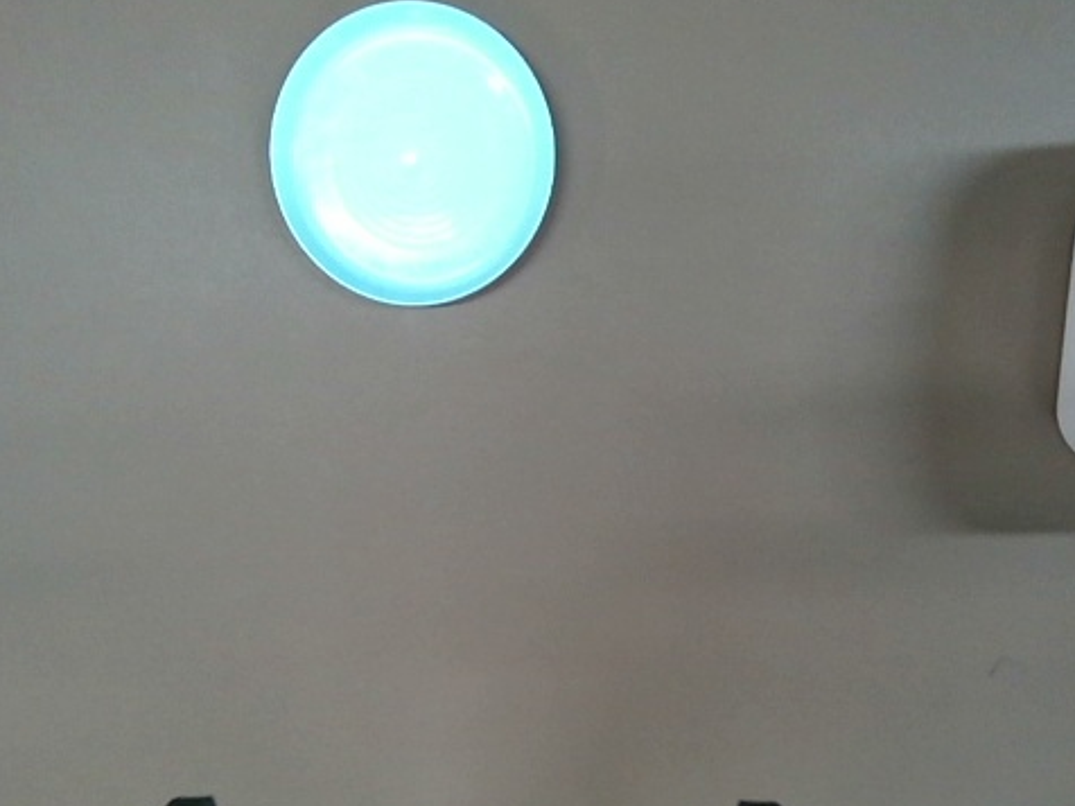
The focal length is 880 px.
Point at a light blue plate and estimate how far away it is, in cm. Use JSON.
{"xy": [412, 147], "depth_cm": 57.2}
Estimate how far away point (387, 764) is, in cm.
68.9
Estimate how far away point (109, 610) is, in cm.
66.8
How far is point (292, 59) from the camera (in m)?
0.570
